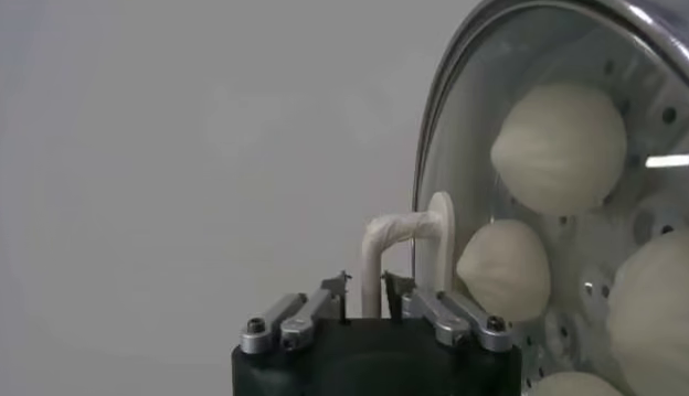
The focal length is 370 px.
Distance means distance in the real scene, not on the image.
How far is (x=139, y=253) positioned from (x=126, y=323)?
9.9 cm

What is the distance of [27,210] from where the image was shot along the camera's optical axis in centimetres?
47.4

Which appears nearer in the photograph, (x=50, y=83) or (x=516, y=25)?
(x=516, y=25)

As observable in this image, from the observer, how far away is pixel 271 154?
50.9 centimetres

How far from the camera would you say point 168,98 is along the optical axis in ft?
1.609

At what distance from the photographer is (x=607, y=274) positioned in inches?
8.05

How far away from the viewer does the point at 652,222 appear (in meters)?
0.179

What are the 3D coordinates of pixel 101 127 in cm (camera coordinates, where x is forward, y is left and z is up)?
(48.1, 32.3, 9.4)

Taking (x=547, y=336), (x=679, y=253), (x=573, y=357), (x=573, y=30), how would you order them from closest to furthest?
(x=679, y=253) < (x=573, y=30) < (x=573, y=357) < (x=547, y=336)

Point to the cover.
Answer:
(405,225)

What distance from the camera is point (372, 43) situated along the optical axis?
52.0 cm

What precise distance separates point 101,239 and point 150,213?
0.074m

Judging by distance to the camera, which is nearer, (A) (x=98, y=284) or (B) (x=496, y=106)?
(B) (x=496, y=106)

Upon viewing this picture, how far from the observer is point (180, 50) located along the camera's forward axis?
0.491 m

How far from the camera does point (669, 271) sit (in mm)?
124

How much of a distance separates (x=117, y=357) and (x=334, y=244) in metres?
0.335

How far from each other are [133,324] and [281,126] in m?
0.340

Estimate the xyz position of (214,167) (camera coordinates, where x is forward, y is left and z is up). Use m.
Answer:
(0.500, 0.178, 0.042)
